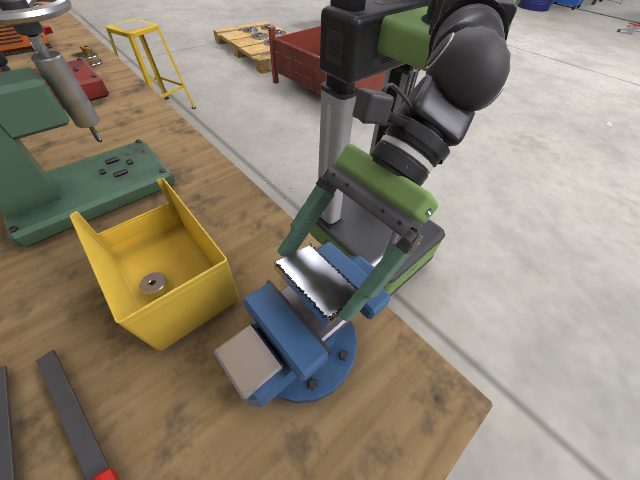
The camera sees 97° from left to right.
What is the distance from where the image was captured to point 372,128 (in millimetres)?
2553

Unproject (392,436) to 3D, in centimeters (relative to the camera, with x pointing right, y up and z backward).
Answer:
(9.9, -26.7, -38.5)

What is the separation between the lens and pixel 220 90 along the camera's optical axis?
9.535 feet

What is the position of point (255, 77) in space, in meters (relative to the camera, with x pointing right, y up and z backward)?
(-0.713, 1.797, -3.132)

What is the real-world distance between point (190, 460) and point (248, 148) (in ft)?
7.287

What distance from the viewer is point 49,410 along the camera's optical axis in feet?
1.276

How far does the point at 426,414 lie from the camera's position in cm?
40.3

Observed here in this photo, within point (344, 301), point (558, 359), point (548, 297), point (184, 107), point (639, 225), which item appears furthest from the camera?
point (184, 107)

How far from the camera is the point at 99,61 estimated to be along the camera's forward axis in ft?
3.601

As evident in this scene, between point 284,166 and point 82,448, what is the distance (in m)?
1.986

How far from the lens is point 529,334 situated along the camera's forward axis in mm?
1398

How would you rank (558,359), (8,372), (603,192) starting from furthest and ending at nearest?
1. (603,192)
2. (558,359)
3. (8,372)

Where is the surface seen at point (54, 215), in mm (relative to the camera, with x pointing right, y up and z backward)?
(-522, 48, -557)

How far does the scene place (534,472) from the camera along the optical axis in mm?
1062

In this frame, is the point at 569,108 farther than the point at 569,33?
No

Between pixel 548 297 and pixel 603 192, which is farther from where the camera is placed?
pixel 603 192

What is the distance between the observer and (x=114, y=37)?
374.1 cm

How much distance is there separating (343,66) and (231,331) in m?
0.788

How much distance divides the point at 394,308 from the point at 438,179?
116.8cm

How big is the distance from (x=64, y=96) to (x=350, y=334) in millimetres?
651

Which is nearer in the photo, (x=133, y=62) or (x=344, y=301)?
(x=344, y=301)

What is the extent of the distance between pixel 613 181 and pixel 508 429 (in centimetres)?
220.9

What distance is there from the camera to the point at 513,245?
1.753 metres
